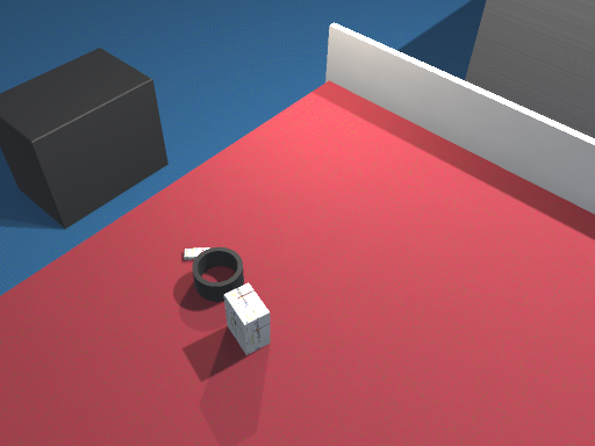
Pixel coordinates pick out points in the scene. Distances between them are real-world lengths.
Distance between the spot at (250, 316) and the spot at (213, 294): 14 cm
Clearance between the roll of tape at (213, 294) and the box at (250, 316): 5 cm
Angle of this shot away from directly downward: 43 degrees
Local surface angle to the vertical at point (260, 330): 0 degrees
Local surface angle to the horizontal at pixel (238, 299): 0 degrees
